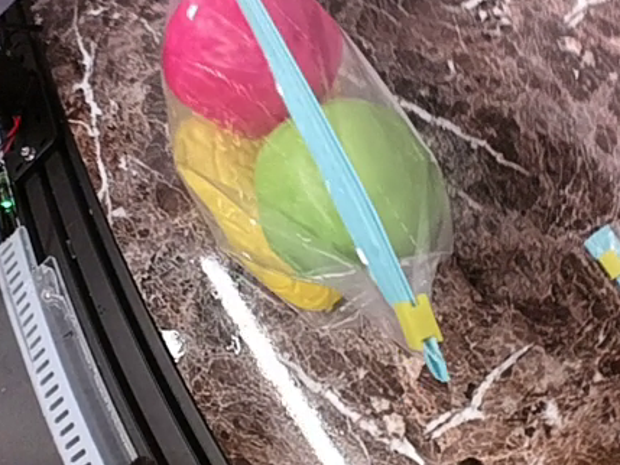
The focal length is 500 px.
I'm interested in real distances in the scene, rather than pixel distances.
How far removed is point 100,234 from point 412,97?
249mm

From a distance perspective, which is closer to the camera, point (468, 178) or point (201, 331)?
point (468, 178)

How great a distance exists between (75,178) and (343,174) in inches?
12.37

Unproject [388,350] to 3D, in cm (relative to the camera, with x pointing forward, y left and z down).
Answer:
(26.3, -4.3, 6.4)

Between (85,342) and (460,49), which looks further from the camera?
(85,342)

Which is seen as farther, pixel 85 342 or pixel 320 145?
pixel 85 342

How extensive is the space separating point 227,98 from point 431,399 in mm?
181

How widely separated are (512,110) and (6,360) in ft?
1.394

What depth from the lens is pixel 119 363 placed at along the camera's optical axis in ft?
1.066

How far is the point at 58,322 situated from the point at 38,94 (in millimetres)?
232

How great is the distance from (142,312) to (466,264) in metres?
0.213

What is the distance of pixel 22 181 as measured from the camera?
405 millimetres

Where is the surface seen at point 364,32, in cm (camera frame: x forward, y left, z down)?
(32.7, -3.9, -14.0)

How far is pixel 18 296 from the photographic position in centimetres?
36.6

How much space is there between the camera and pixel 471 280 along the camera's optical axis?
259 millimetres

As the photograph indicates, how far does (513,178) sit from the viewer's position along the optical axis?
266mm

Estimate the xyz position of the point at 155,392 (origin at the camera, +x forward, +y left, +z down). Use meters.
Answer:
(0.302, 0.101, 0.104)

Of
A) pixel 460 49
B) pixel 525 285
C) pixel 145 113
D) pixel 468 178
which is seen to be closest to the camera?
pixel 525 285

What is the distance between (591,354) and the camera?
0.226m

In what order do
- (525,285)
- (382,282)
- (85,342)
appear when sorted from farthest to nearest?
1. (85,342)
2. (525,285)
3. (382,282)

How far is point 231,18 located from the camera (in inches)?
6.87

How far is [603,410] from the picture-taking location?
0.707ft

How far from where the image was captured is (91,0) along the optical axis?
0.458 meters
